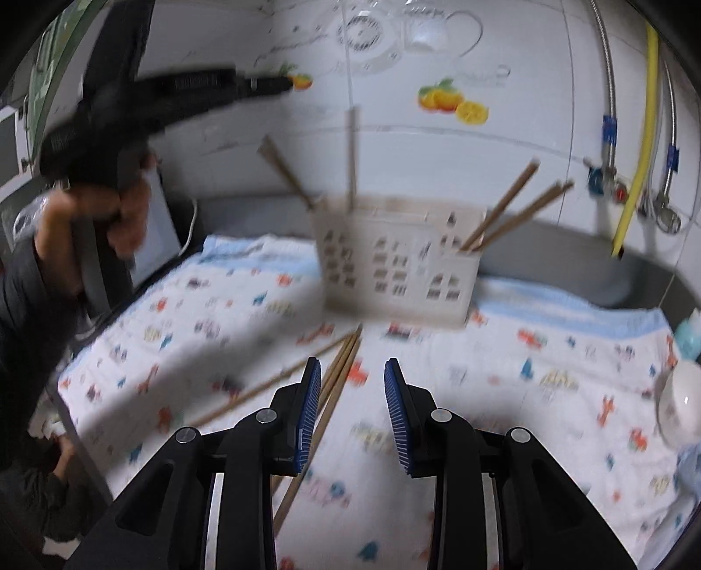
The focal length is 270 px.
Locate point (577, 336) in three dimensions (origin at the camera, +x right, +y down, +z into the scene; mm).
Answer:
(322, 53, 278)

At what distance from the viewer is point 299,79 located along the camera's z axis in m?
0.316

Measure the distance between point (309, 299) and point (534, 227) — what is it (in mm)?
350

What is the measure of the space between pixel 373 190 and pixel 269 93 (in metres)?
0.269

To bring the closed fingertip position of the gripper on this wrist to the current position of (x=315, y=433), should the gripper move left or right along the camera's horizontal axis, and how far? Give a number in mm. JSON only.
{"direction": "left", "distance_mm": 33}

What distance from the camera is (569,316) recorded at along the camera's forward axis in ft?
1.016

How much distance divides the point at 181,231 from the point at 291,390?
2.099 feet

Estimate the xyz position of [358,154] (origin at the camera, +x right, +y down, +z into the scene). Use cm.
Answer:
(1.4, -22.1, 37.3)

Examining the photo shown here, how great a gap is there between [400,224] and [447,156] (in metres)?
0.177

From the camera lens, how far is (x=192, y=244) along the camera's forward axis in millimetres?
571

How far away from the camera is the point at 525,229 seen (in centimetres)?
32.3

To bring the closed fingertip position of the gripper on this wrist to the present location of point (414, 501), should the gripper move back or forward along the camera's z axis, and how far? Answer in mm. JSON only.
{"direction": "forward", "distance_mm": 39}

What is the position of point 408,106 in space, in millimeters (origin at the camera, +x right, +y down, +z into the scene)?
(82, -268, 301)

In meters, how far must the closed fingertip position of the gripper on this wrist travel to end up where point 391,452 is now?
0.131

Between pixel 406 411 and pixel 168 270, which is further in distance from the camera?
pixel 168 270

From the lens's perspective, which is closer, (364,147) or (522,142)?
(522,142)

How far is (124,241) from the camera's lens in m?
0.124

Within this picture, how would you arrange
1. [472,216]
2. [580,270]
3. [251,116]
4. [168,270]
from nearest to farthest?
[472,216] < [580,270] < [251,116] < [168,270]

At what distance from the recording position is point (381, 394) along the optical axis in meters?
0.257

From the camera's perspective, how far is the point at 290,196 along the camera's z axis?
1.424 ft

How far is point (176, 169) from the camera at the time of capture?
0.506 meters

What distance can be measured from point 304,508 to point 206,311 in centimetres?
32.0

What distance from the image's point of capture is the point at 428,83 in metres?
0.269

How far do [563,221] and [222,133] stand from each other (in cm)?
62.4

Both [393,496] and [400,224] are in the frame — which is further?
[400,224]

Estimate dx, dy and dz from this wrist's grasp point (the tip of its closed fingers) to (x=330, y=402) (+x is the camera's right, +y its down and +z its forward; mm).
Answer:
(-20, 65, 122)

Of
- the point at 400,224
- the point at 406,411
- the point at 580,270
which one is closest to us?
the point at 406,411
